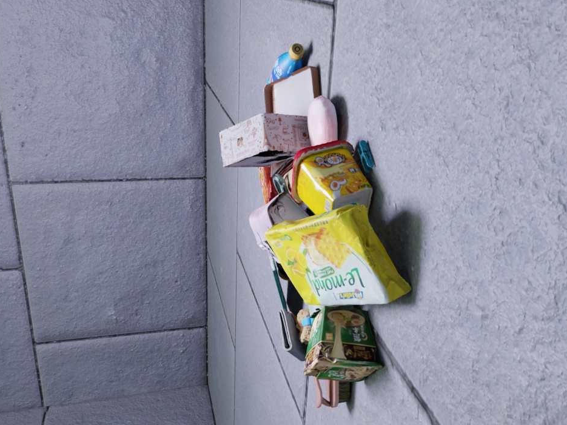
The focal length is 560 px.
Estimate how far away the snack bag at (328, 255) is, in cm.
88.4
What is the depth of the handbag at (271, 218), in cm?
122.1
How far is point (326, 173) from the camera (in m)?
0.89
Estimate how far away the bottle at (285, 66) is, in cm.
127.9
